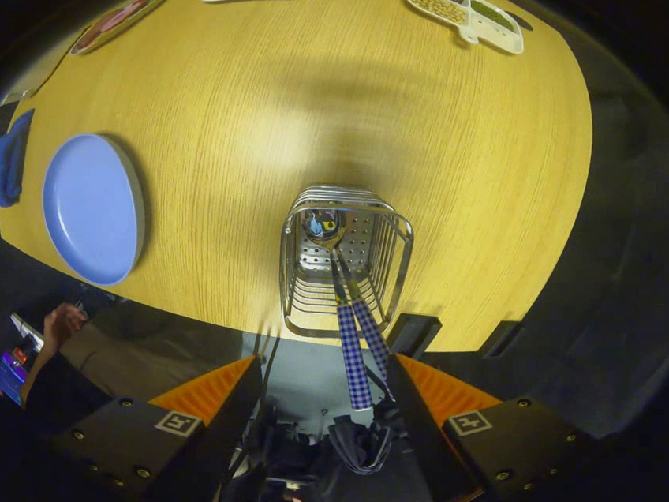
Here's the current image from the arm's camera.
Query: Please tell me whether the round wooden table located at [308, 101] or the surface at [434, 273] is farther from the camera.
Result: the surface at [434, 273]
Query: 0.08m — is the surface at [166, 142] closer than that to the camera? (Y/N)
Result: N
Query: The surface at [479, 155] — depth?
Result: ~0.215m
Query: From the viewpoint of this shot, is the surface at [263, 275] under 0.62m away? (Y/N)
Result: Y
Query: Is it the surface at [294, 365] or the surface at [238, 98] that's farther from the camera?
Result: the surface at [294, 365]
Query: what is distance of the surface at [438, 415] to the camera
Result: ~0.075m
